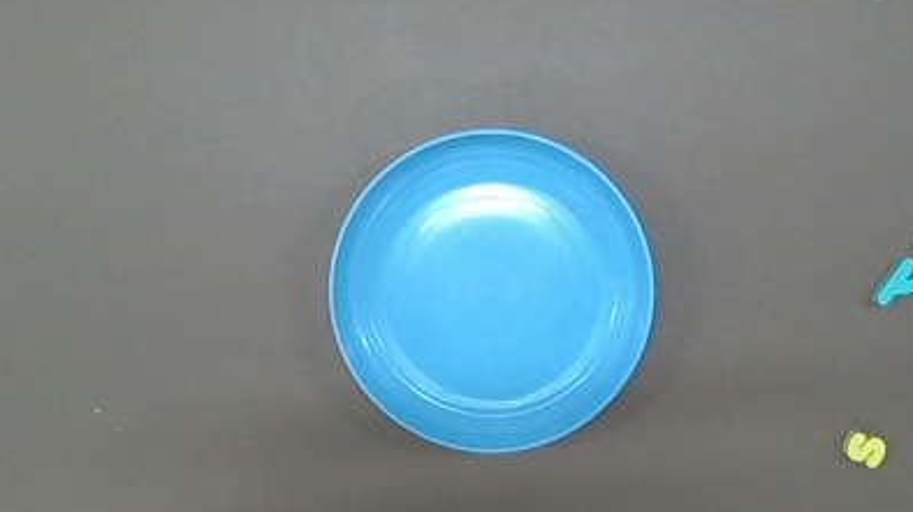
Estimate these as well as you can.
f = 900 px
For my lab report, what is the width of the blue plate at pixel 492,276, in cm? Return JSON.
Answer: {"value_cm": 19.7}
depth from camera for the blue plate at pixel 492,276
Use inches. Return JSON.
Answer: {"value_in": 22.2}
